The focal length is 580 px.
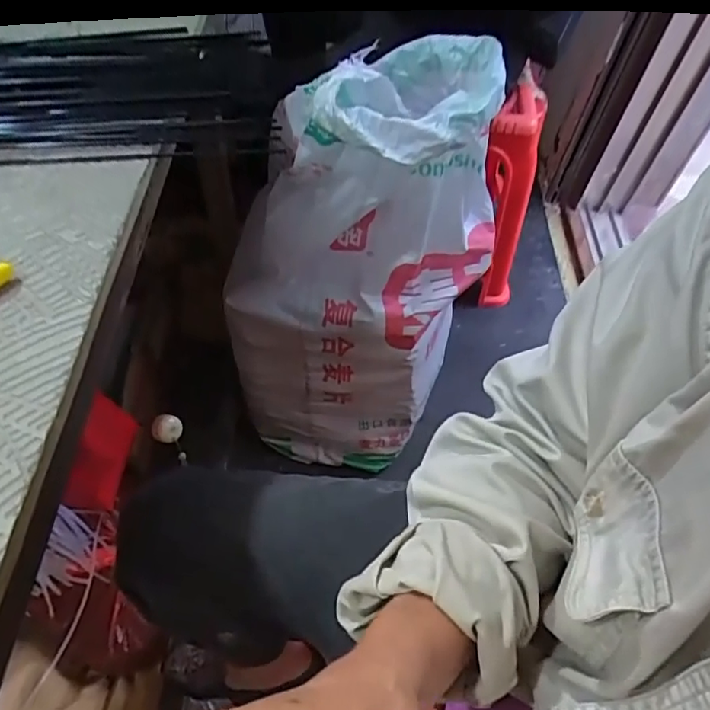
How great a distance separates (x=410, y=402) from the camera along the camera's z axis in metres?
1.031

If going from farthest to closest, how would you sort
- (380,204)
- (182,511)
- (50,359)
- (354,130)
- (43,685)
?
(43,685) → (380,204) → (354,130) → (182,511) → (50,359)

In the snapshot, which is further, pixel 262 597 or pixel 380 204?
pixel 380 204

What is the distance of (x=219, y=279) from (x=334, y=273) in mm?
547

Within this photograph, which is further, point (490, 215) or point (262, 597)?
point (490, 215)

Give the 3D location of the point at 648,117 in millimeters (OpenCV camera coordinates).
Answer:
(660, -533, 1305)

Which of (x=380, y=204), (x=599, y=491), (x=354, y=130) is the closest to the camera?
(x=599, y=491)

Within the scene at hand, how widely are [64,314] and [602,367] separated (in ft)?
0.986

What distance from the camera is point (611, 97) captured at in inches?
49.87

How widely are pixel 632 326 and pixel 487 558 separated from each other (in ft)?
0.411

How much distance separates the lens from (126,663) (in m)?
0.871

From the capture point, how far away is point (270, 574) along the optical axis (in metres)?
0.464

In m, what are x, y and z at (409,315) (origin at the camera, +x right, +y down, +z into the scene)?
(0.082, -0.060, 0.872)

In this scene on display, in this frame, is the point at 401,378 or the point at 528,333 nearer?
the point at 401,378

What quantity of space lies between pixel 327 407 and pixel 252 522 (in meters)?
0.576

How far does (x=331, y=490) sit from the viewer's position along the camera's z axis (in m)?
0.491

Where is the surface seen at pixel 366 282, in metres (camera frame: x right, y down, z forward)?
(0.019, -0.115, 0.920)

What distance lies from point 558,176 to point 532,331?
40.0 centimetres

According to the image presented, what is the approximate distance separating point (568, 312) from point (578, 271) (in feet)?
4.403

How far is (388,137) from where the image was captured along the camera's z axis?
0.573 metres

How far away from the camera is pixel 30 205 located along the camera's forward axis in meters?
0.400

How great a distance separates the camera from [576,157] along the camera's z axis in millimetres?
1413

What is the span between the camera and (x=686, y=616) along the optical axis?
0.660 ft
